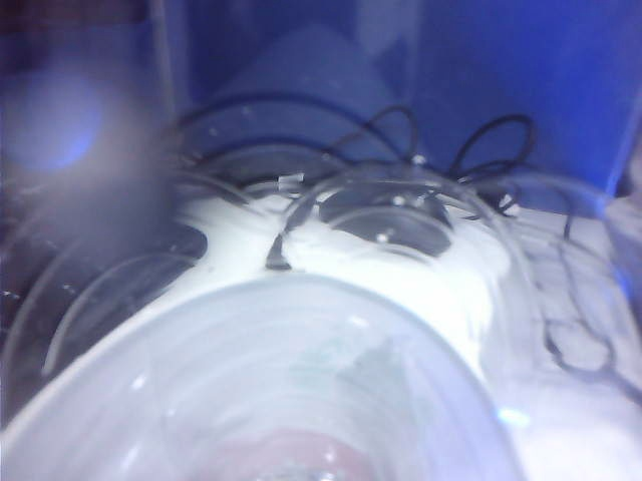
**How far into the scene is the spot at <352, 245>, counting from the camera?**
Roughly 33.1 centimetres

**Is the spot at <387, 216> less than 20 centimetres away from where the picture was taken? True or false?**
False

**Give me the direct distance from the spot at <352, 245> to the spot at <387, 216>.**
Roughly 3.9 centimetres

